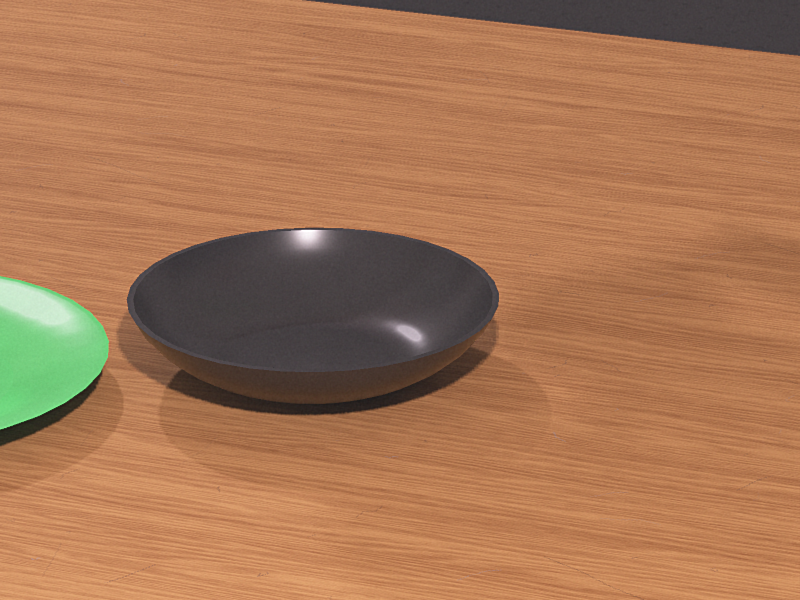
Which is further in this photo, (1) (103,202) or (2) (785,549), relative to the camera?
(1) (103,202)

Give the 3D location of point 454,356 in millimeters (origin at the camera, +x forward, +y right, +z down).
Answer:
(1662, 24, 25)

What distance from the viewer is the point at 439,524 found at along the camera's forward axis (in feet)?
5.14

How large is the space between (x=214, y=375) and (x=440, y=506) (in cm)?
12.9

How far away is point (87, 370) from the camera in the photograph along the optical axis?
1673 mm

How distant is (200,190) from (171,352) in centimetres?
28.3

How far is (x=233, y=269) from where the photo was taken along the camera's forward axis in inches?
69.49

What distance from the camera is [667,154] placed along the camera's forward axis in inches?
77.66

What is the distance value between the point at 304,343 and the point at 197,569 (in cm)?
22.6

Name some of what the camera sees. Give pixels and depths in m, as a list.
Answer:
- bowl (313, 312): 1.761 m

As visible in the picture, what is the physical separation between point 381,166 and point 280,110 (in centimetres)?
10.2

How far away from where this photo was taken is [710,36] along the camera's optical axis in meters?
4.43

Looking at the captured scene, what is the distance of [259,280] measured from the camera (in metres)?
1.77

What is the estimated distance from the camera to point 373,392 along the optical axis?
1651mm

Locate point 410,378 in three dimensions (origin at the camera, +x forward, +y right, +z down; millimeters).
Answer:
(1651, 5, 35)

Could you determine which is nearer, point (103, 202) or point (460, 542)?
point (460, 542)

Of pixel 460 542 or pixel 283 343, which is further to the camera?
pixel 283 343

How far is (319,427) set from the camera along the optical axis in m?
1.66
